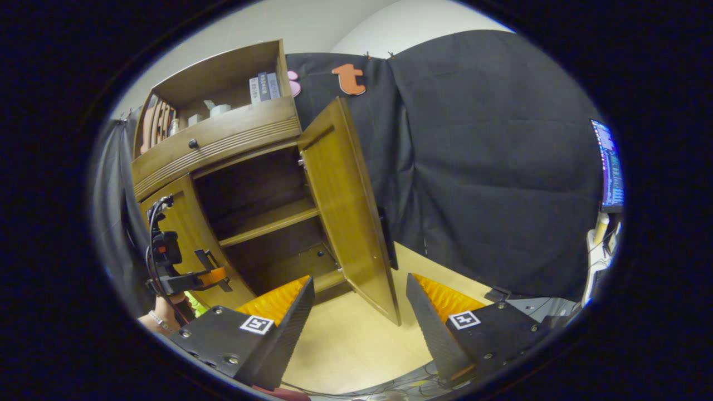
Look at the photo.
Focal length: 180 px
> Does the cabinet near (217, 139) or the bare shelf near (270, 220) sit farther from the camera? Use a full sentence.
Comparing how far the cabinet near (217, 139) and the bare shelf near (270, 220) are from the camera, the farther is the bare shelf.
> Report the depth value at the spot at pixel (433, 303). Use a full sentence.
Relative to the camera, the spot at pixel (433, 303) sits at a depth of 3.6 in.
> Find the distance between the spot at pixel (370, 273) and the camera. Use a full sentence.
The distance from the camera to the spot at pixel (370, 273) is 12.5 in.
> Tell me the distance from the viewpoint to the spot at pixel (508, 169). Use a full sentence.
Looking through the camera, the spot at pixel (508, 169) is about 24.3 in away.
